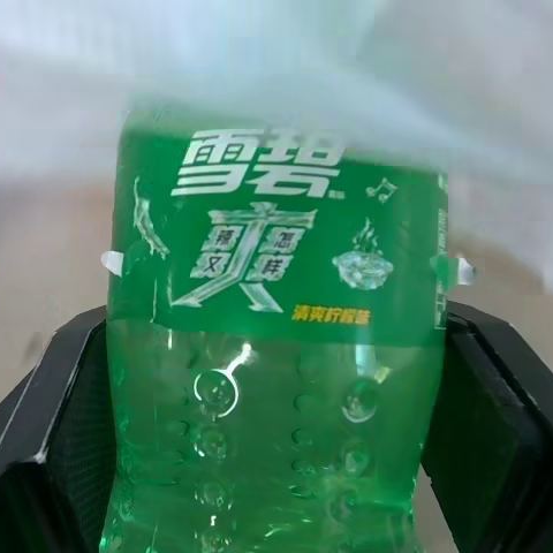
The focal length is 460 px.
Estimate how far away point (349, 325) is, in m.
0.066
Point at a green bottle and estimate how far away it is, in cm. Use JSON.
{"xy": [279, 296], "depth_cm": 6.6}
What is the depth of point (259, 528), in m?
0.072
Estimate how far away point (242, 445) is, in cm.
6.9
